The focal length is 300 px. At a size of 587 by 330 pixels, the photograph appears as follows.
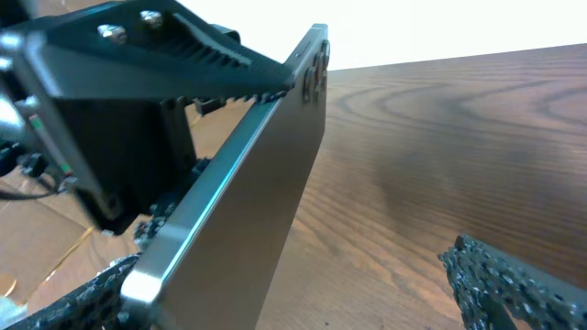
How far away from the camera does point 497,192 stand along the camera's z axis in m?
0.275

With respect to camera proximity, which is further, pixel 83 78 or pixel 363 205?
pixel 363 205

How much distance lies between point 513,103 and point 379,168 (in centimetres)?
16.3

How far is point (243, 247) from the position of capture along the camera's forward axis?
0.299 ft

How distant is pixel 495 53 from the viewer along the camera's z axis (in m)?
0.398

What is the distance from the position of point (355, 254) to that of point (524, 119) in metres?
0.227

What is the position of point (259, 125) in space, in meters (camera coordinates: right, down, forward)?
(-0.010, -0.012, 0.093)

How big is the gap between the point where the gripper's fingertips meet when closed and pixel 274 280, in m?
0.277

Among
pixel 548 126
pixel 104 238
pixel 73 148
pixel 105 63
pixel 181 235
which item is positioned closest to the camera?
pixel 181 235

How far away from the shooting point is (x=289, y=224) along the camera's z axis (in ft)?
0.494

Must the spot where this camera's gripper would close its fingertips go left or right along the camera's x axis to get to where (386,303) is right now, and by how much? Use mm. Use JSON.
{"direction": "right", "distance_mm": 86}

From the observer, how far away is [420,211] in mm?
305

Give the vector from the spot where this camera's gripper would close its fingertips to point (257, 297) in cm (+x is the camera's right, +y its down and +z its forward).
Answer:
(-1.3, 1.6, 1.8)

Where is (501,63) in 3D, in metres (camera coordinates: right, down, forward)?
(0.271, -0.128, 0.379)

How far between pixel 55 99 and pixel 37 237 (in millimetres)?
845

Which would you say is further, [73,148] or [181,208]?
[73,148]

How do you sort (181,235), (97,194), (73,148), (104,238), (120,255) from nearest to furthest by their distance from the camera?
(181,235), (73,148), (97,194), (120,255), (104,238)

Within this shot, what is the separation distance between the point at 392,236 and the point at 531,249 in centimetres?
11.3

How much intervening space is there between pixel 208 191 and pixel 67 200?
868mm

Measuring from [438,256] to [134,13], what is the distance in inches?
11.18

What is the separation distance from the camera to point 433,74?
1.440 feet

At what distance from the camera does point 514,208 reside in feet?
0.848

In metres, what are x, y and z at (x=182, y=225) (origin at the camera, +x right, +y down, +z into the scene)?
(-0.024, 0.013, 0.065)

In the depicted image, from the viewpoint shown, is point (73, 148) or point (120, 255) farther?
point (120, 255)

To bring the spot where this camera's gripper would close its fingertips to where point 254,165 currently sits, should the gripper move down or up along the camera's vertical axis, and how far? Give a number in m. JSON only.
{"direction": "up", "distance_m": 0.034}

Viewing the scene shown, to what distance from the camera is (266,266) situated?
121 millimetres

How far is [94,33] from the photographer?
0.090m
